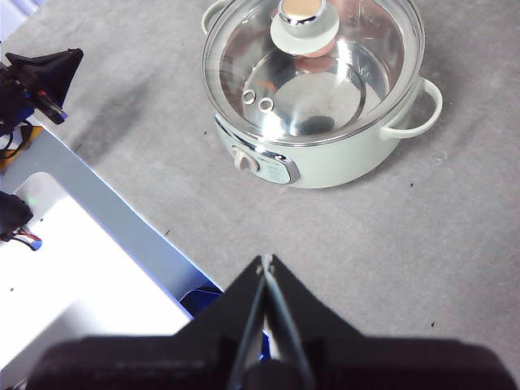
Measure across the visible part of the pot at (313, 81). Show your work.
Real size ≈ 24.4 cm
Edges: (208, 94), (441, 94)
Size in the image = 441 − 208 = 233 px
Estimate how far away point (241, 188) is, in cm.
50.5
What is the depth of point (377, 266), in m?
0.43
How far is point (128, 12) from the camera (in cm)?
66.5
